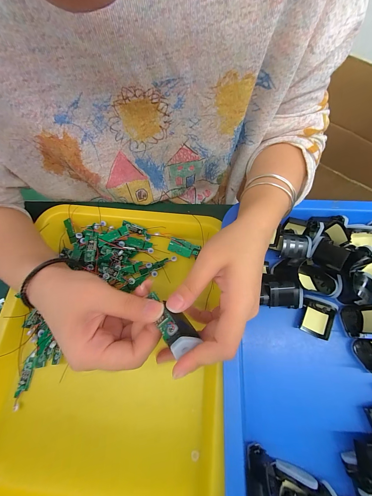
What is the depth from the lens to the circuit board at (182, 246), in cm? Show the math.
Edges: (169, 243), (198, 253)
True size across the view ~ 4.3 cm
Size in pixels = sqrt((198 - 169)**2 + (253 - 243)**2) = 31 px
Focal length ~ 210 px
Depth = focal length * true size / size in pixels = 210 * 4.3 / 31 = 29.1 cm
